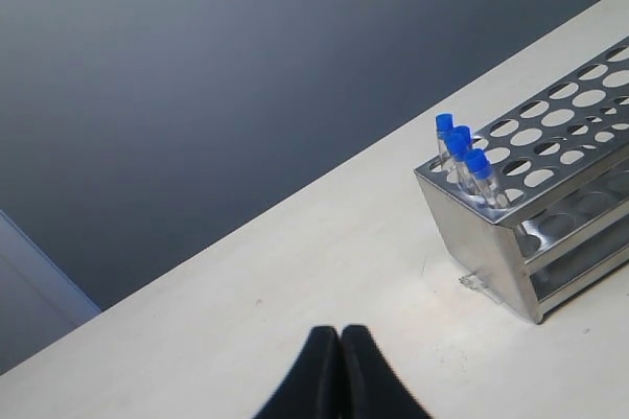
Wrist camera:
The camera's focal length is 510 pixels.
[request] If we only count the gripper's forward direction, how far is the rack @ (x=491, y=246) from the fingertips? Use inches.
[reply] Approx. 8.3 inches
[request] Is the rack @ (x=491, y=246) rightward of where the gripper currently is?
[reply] Yes
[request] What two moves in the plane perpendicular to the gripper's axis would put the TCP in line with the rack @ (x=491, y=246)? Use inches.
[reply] Right: 4.0 inches, down: 2.3 inches
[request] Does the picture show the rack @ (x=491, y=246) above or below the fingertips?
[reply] Above
